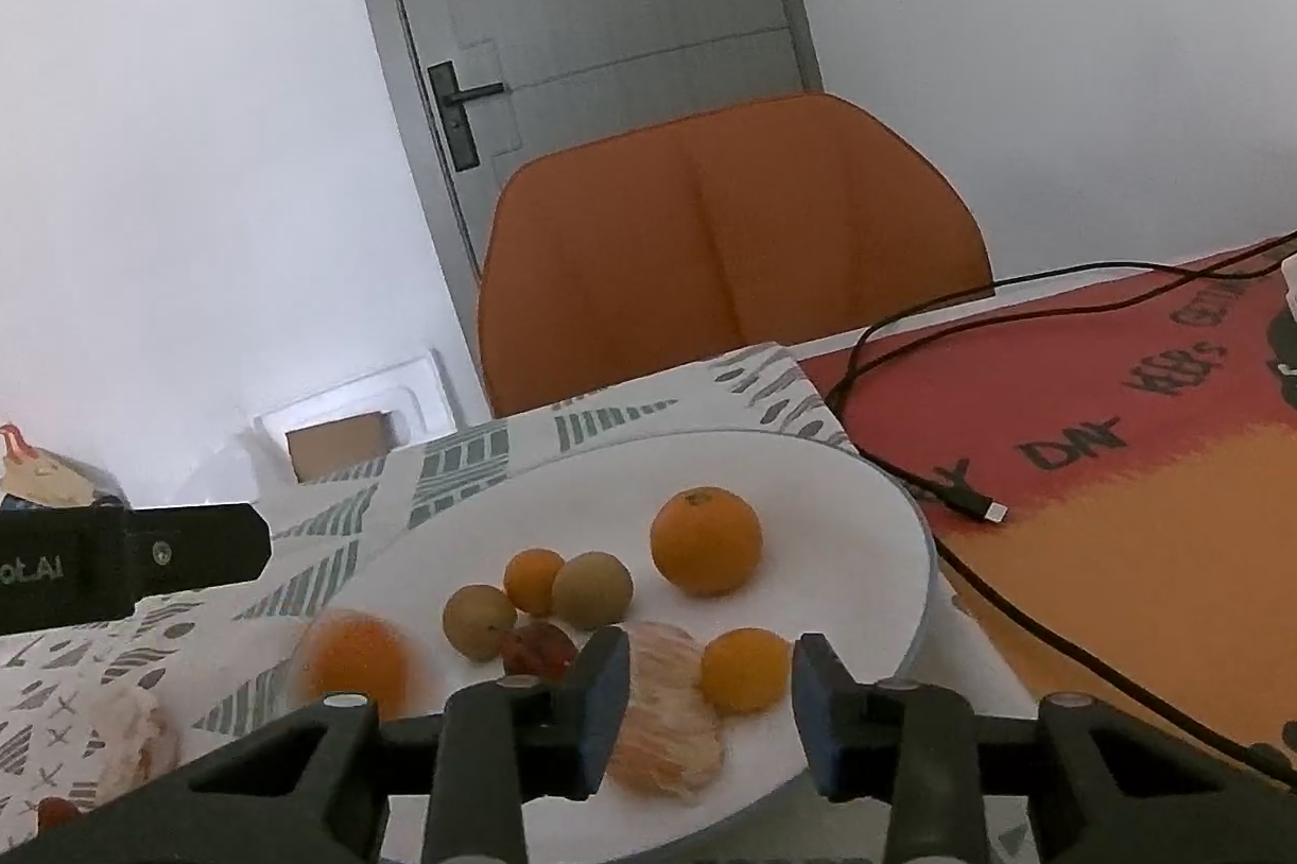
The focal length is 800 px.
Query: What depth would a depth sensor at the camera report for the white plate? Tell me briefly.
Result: The depth is 0.240 m.
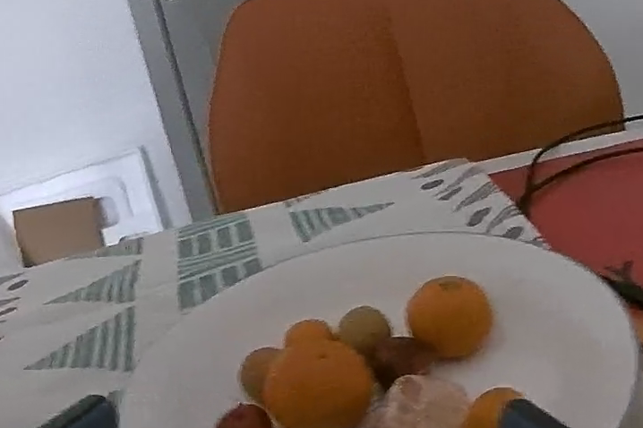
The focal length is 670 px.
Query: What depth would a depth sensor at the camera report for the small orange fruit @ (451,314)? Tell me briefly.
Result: The depth is 0.286 m.
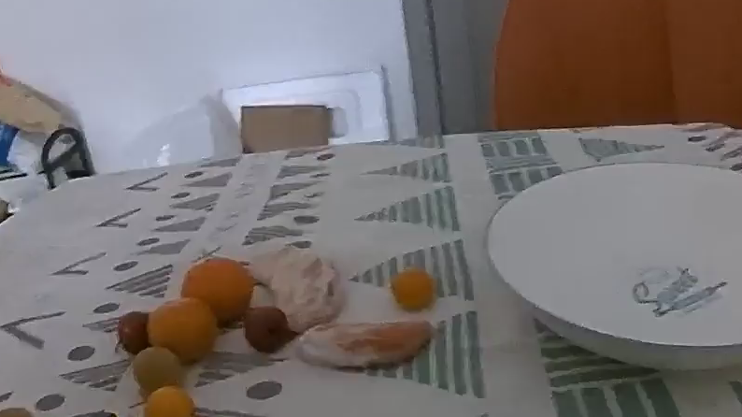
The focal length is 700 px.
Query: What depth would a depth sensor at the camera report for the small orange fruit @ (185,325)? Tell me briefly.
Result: The depth is 0.370 m.
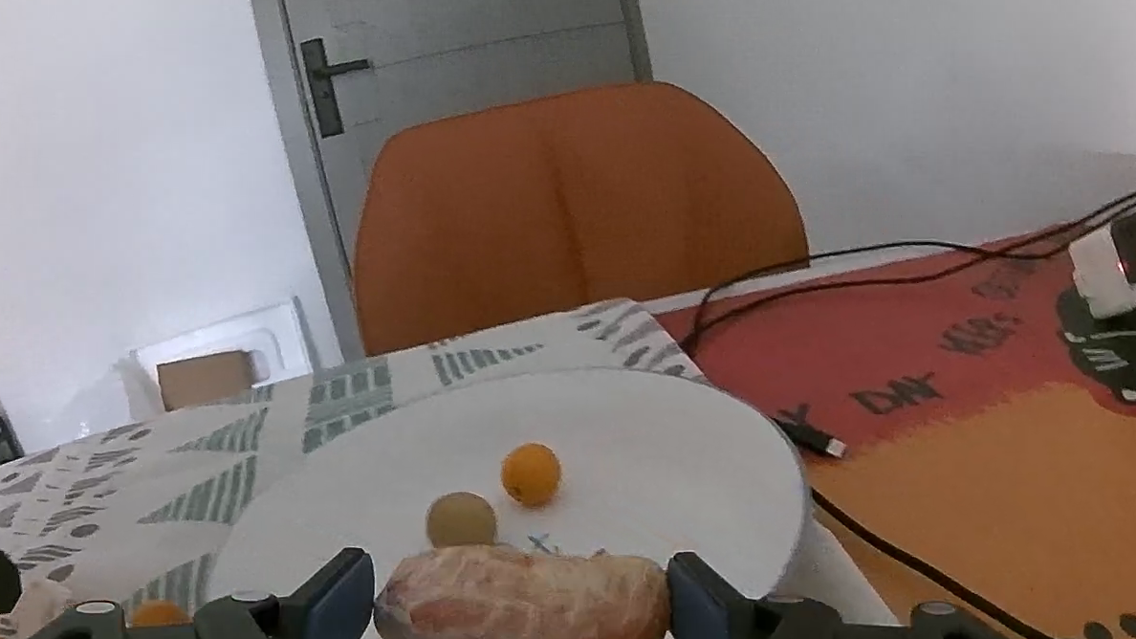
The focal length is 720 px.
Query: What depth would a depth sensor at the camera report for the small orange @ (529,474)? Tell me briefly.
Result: The depth is 0.287 m.
